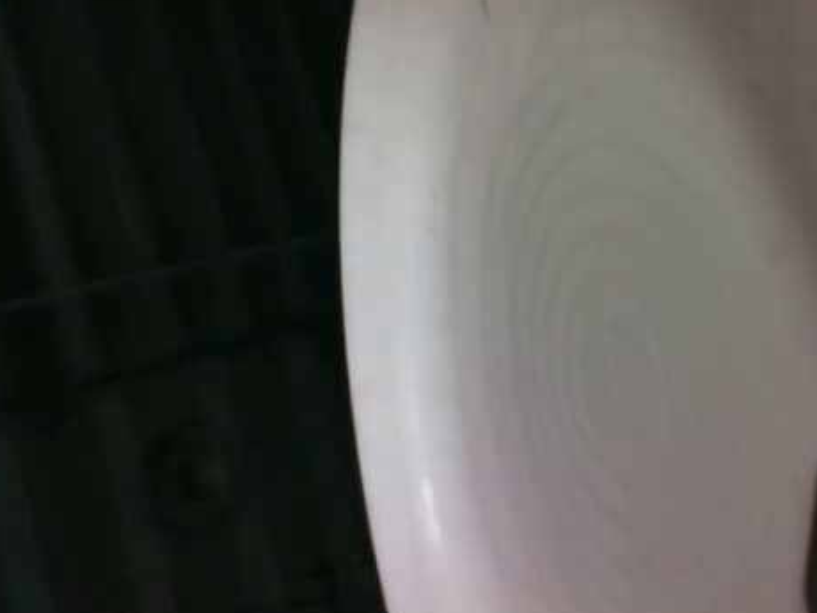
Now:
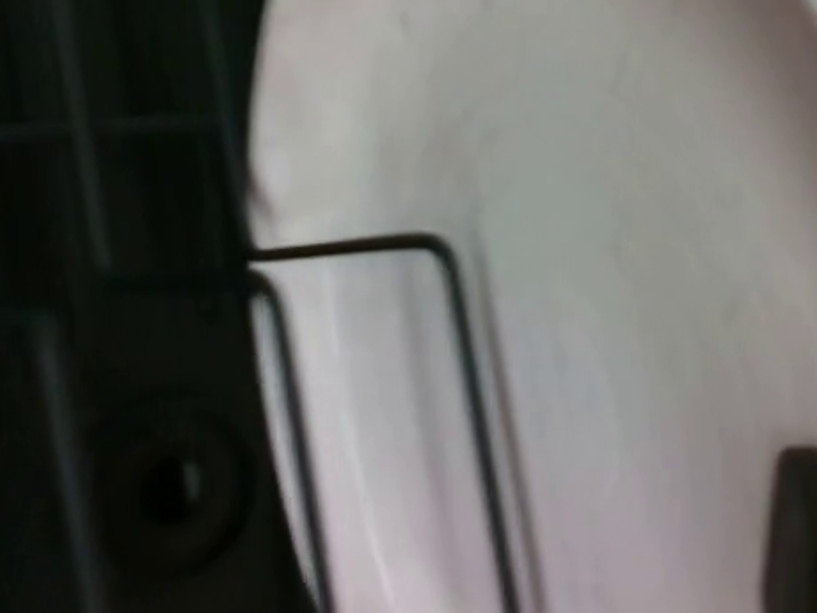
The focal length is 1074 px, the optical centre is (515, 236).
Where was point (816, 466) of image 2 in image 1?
on the gripper
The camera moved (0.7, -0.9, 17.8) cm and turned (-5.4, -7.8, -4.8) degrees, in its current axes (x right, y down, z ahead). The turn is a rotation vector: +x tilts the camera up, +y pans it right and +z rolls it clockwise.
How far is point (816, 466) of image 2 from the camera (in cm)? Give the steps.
Same point in image 1: it moves with the camera, so can't triangulate
Depth by eye ≈ 11.0 cm
